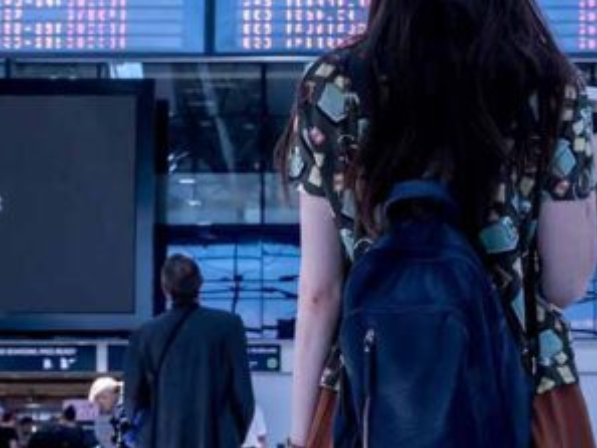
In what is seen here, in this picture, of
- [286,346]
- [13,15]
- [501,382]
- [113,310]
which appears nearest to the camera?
[501,382]

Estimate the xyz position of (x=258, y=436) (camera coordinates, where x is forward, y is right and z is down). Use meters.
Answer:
(14.60, -0.28, 1.50)

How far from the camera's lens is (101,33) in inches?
545

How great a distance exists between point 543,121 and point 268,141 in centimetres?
2834

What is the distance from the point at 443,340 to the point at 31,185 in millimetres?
14482

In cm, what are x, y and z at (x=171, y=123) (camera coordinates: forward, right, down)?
(3157, -193, -154)

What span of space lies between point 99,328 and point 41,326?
1.49 feet

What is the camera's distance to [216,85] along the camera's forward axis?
103 feet

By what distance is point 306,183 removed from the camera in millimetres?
2768

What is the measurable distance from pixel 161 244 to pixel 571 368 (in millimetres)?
14238

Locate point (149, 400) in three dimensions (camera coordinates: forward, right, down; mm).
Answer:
(8124, -579, 691)

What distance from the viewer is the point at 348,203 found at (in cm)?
274

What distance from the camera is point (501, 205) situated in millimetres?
2656

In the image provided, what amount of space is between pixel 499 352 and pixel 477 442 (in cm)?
11

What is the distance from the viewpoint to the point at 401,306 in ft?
8.00

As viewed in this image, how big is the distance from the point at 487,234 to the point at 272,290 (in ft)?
93.2

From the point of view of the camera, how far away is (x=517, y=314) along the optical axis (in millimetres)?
2662

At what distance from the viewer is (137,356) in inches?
323

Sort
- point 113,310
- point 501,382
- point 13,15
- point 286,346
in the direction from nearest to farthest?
point 501,382 → point 13,15 → point 113,310 → point 286,346

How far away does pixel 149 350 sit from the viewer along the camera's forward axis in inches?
320

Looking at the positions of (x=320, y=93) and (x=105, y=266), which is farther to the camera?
(x=105, y=266)

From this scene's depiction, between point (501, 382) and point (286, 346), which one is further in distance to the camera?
point (286, 346)

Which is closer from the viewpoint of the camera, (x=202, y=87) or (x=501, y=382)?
(x=501, y=382)
